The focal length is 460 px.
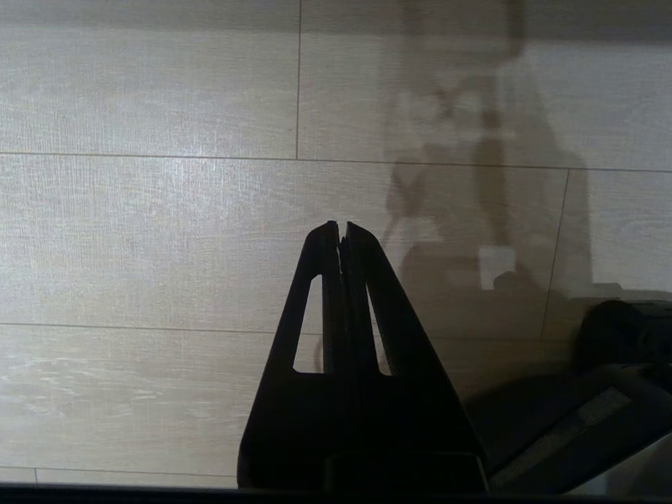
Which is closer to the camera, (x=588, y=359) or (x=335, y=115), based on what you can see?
(x=335, y=115)

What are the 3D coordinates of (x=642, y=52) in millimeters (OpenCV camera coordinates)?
(302, -197, 475)

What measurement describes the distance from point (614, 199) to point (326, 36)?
0.35 meters

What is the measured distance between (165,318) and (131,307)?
4.0cm

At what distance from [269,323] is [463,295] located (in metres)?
0.22

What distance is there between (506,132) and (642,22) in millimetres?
159

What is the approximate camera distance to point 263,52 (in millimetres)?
454

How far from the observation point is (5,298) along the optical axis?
1.626 ft

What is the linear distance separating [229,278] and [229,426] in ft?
0.62

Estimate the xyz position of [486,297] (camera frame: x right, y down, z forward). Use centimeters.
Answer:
(16.8, 5.0, 52.6)

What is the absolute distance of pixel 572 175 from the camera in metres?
0.50

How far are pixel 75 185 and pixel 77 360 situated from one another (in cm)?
20.7

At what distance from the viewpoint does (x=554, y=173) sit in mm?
498

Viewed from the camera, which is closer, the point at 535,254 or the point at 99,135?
the point at 99,135

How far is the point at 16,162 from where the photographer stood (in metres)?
0.46

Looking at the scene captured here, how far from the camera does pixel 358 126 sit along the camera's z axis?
47.6cm

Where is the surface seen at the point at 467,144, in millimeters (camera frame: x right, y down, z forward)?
(135, -112, 486)

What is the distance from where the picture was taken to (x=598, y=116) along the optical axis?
1.598ft

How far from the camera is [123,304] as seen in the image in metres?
0.50

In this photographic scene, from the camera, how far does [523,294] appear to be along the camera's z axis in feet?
1.73
